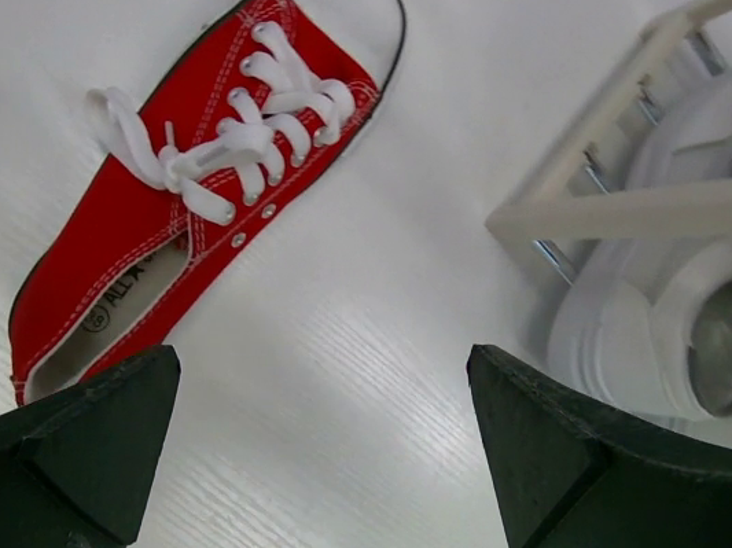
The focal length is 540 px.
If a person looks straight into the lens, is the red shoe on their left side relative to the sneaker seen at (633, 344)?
no
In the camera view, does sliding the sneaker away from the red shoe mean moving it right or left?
right
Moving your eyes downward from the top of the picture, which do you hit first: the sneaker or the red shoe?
the red shoe
